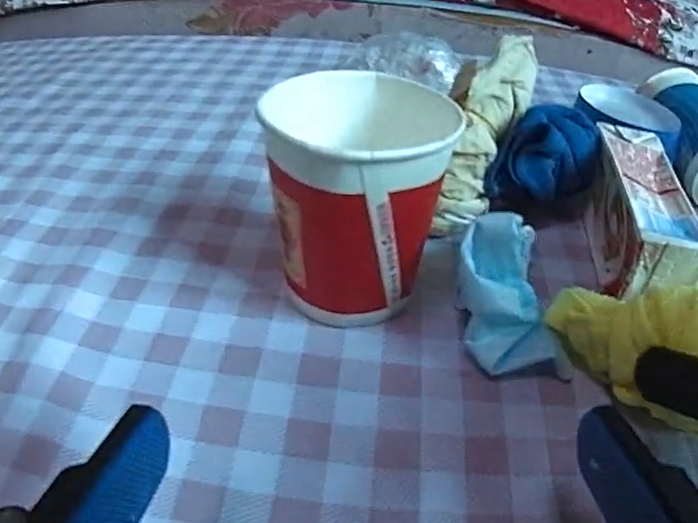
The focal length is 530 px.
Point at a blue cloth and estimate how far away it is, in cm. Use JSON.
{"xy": [506, 336], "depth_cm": 18.1}
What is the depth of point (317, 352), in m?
0.191
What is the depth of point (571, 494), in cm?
14.9
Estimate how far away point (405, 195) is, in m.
0.162
